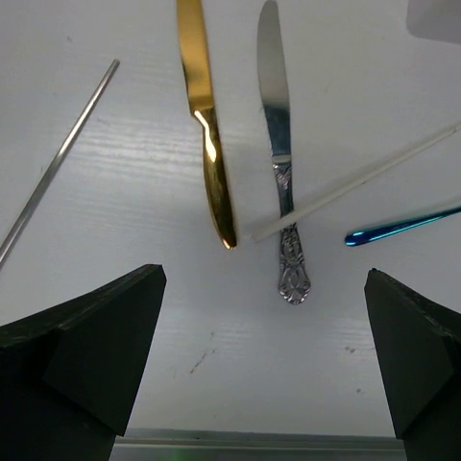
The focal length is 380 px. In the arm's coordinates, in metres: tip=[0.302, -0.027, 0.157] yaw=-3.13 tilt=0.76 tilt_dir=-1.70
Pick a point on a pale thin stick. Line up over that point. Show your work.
Pale thin stick: at (425, 143)
Spot straight below the gripper: (245, 230)
Offset right in the picture ≈ 0.144 m
Offset up in the picture ≈ 0.069 m
Picture right, in the arm's axes = (cos(yaw), sin(yaw)) = (cos(-3.13), sin(-3.13)) = (-1.000, -0.012)
Picture up, in the arm's axes = (-sin(yaw), cos(yaw)) = (0.012, -1.000)
Move = offset right * picture right + offset up * picture up = 0.144 * (-1.000, -0.012) + 0.069 * (0.012, -1.000) = (-0.143, -0.071) m
New position = tip + move = (0.302, -0.027) + (-0.143, -0.071) = (0.159, -0.098) m
Distance to move = sqrt((-0.143)^2 + (-0.071)^2) = 0.160 m
Lined up to begin with (within 0.02 m)? 0.160 >= 0.02, so no
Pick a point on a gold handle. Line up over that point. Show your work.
Gold handle: at (216, 186)
Spot straight below the gripper: (245, 230)
Offset right in the picture ≈ -0.023 m
Offset up in the picture ≈ 0.034 m
Picture right, in the arm's axes = (cos(yaw), sin(yaw)) = (cos(-3.13), sin(-3.13)) = (-1.000, -0.012)
Picture up, in the arm's axes = (-sin(yaw), cos(yaw)) = (0.012, -1.000)
Move = offset right * picture right + offset up * picture up = -0.023 * (-1.000, -0.012) + 0.034 * (0.012, -1.000) = (0.023, -0.034) m
New position = tip + move = (0.302, -0.027) + (0.023, -0.034) = (0.325, -0.061) m
Distance to move = sqrt(0.023^2 + (-0.034)^2) = 0.041 m
Lined up to begin with (within 0.02 m)? 0.041 >= 0.02, so no
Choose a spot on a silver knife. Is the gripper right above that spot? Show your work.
Silver knife: at (293, 285)
Spot straight below the gripper: (245, 230)
Offset right in the picture ≈ 0.037 m
Offset up in the picture ≈ -0.045 m
Picture right, in the arm's axes = (cos(yaw), sin(yaw)) = (cos(-3.13), sin(-3.13)) = (-1.000, -0.012)
Picture up, in the arm's axes = (-sin(yaw), cos(yaw)) = (0.012, -1.000)
Move = offset right * picture right + offset up * picture up = 0.037 * (-1.000, -0.012) + (-0.045) * (0.012, -1.000) = (-0.038, 0.045) m
New position = tip + move = (0.302, -0.027) + (-0.038, 0.045) = (0.264, 0.018) m
Distance to move = sqrt((-0.038)^2 + 0.045^2) = 0.059 m
Lined up (within 0.02 m)? 0.059 >= 0.02, so no
